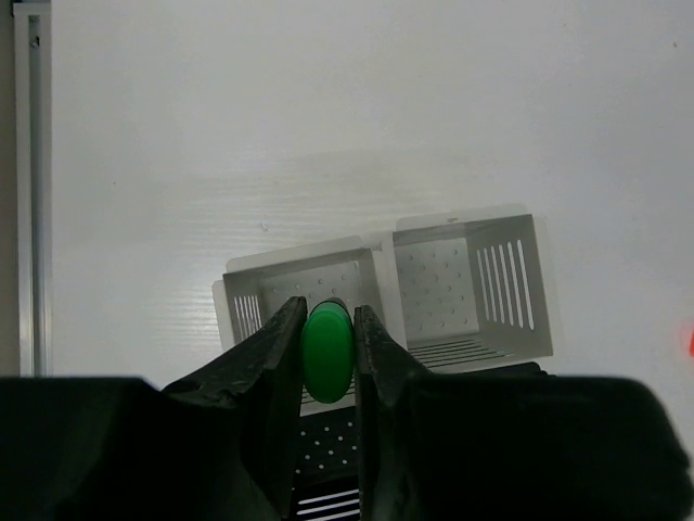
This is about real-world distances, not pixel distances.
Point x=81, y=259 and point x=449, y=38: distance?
About 32.7cm, straight-line.
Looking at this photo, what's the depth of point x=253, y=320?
26.6cm, roughly.
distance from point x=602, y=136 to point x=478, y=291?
Roughly 16.4cm in a straight line.
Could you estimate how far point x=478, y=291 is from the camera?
Looks like 31.0cm.
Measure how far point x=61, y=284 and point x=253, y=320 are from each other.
I get 15.8cm.
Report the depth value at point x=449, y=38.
The camera is 33.4cm from point x=449, y=38.
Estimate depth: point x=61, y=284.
Point x=61, y=284 sits about 30.9cm away.
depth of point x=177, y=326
Roughly 31.1cm.
